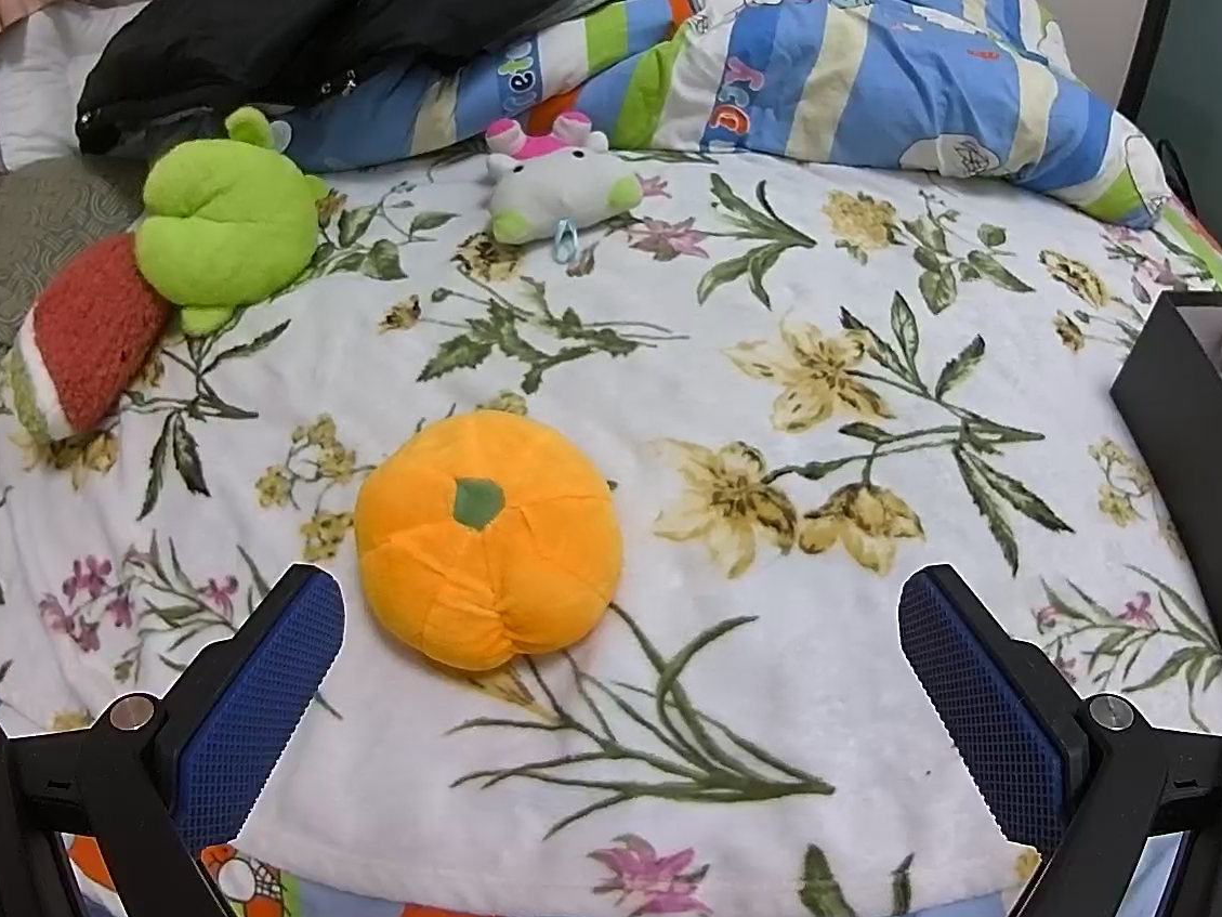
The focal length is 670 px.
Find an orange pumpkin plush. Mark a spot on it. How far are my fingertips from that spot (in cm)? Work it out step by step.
Where the fingertips would meet: pixel (623, 549), depth ~ 13.1 cm
Orange pumpkin plush: pixel (487, 533), depth ~ 31.8 cm
Ahead = object depth - fingertip depth = 31.8 - 13.1 = 18.7 cm
Right of the fingertips ~ -6.7 cm
Down from the fingertips ~ 4.3 cm
Distance = sqrt(ahead**2 + right**2 + down**2) = sqrt(18.7**2 + (-6.7)**2 + 4.3**2) = 20.3 cm
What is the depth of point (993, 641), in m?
0.082
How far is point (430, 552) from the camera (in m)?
0.309
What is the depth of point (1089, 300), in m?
0.556
